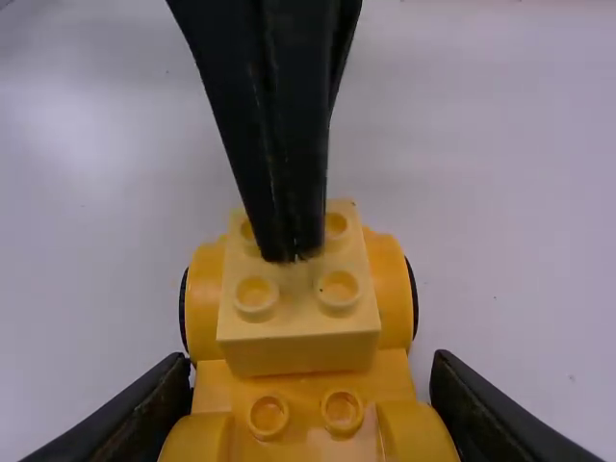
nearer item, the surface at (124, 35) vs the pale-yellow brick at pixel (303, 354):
the pale-yellow brick at pixel (303, 354)
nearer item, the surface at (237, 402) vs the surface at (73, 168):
the surface at (237, 402)
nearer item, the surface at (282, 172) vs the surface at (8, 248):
the surface at (282, 172)
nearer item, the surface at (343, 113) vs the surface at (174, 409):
the surface at (174, 409)
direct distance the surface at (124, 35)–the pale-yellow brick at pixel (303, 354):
276 mm
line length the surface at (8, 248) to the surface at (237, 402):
117 mm
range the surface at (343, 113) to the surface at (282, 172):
147 mm
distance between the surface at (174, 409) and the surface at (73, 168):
134 mm
